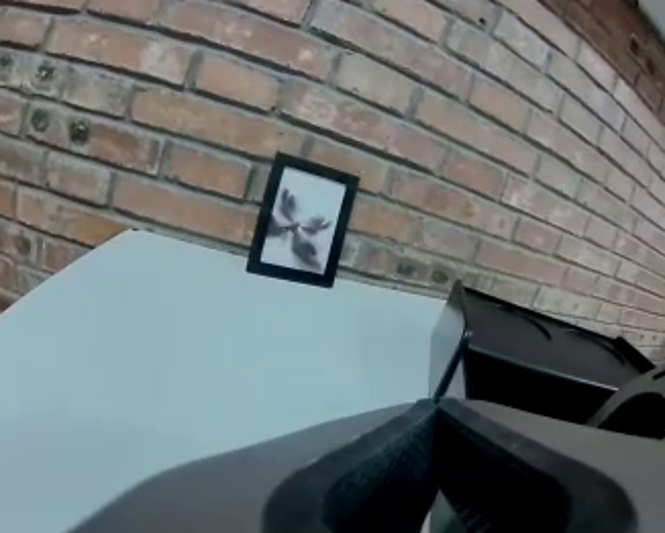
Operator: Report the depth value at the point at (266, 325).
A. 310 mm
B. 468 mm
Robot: A
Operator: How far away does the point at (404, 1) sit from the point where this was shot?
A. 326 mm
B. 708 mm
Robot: A
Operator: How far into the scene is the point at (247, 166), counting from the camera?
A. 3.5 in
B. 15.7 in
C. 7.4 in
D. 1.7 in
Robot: B
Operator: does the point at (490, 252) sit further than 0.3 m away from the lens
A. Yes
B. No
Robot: A
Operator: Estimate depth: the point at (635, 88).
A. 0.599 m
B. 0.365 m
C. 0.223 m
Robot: B
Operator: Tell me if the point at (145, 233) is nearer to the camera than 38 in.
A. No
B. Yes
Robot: B
